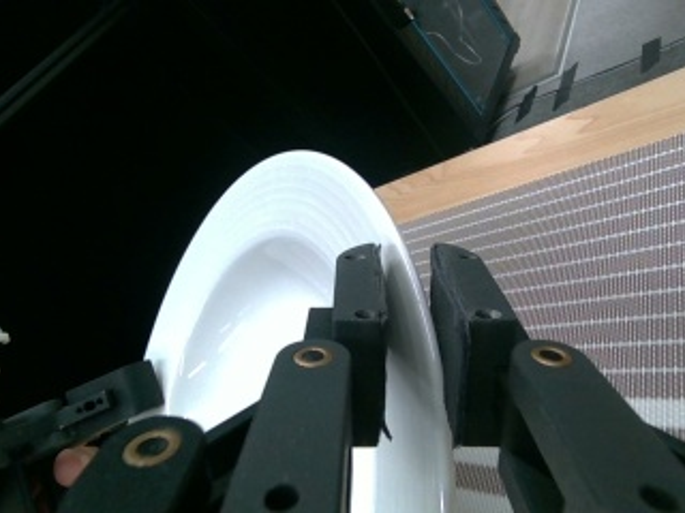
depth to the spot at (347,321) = 7.3 centimeters
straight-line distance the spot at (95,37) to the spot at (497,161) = 109.8 centimeters
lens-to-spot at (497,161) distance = 34.7 centimeters
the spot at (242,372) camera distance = 20.0 centimeters
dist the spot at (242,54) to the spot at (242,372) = 123.7 centimeters
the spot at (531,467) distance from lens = 6.6 centimeters
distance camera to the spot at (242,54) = 126.2 centimeters
